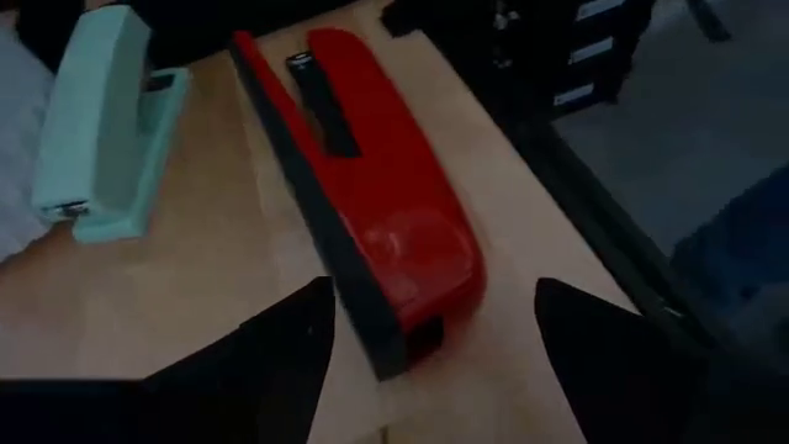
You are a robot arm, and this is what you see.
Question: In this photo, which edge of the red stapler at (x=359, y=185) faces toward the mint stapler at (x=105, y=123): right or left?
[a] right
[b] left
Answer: [b]

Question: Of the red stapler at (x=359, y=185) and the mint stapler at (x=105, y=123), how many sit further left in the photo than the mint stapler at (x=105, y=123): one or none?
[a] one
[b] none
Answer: [b]

